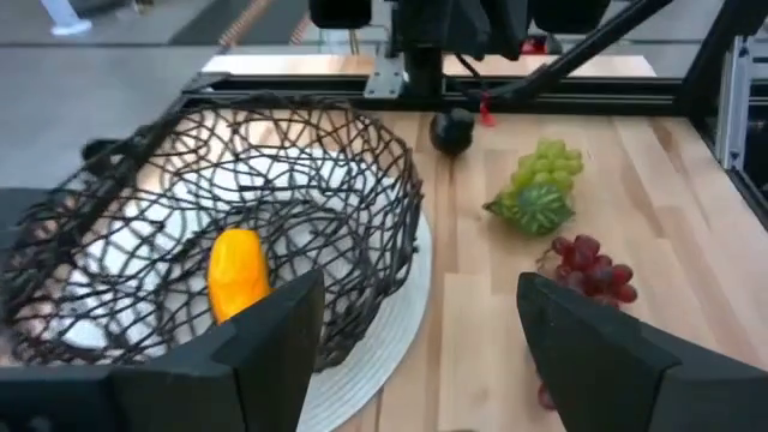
right of the claw: the fruit @ [238, 270]?
(A) No
(B) Yes
A
Approach-axis distance from fingertips to the fruit @ [238, 270], please.
(A) 12 cm
(B) 17 cm
(C) 25 cm
(D) 9 cm
B
